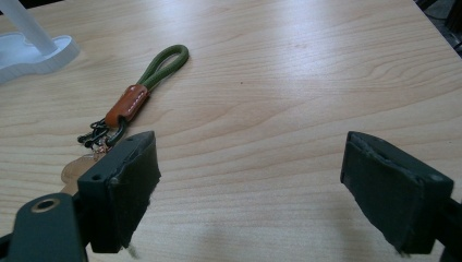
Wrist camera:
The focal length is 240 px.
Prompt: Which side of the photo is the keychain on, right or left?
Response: Left

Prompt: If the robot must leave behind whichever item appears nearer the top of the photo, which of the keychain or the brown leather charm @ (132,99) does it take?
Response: The keychain

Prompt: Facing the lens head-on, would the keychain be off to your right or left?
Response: Right

